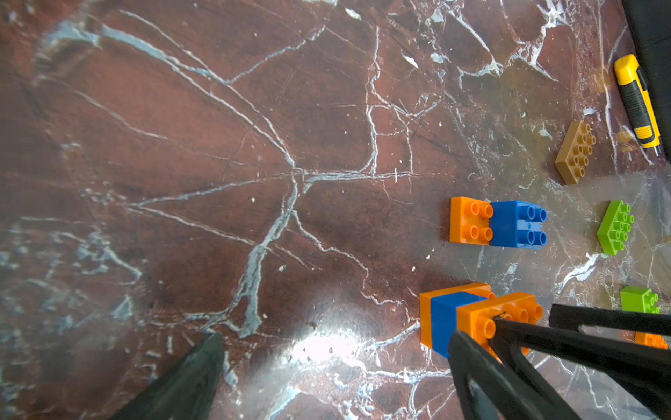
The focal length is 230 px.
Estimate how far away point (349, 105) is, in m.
0.145
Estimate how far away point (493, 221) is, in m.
0.180
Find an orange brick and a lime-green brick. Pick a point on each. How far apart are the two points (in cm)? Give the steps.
Orange brick: pixel (471, 213), depth ≈ 16.8 cm
Lime-green brick: pixel (609, 239), depth ≈ 27.7 cm
Gap in the image plane ≈ 23.0 cm
Depth gap = 27.7 - 16.8 = 10.9 cm
Straight-line distance = √(gap in the image plane² + depth gap²) = √(23.0² + 10.9²) = 25.5 cm
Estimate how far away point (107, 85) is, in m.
0.096
